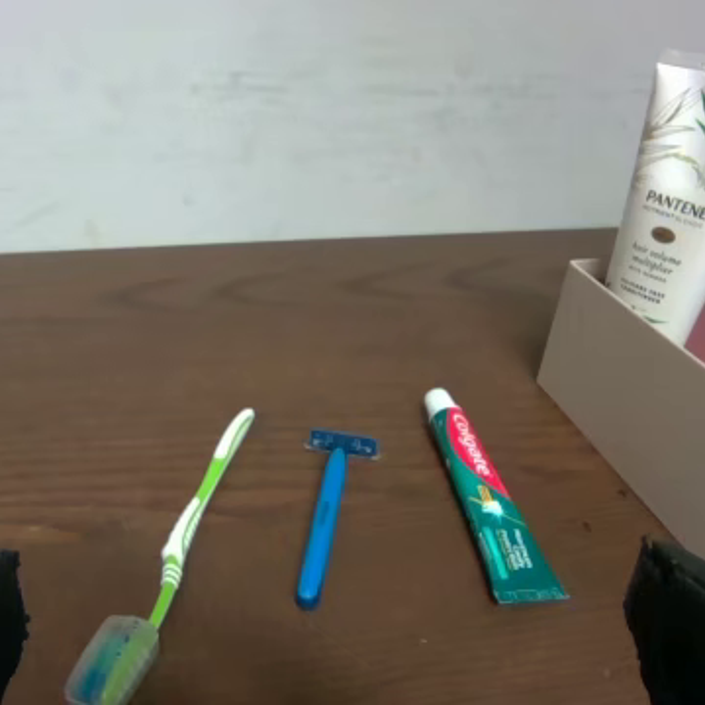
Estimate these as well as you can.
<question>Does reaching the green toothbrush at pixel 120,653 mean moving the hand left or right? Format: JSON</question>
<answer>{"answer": "left"}</answer>
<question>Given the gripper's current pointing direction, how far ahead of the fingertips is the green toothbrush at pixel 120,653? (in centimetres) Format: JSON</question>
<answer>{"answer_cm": 9.9}</answer>
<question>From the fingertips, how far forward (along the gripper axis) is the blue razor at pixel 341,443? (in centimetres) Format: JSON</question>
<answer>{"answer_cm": 23.5}</answer>
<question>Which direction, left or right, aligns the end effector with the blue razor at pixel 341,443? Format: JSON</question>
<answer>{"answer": "right"}</answer>
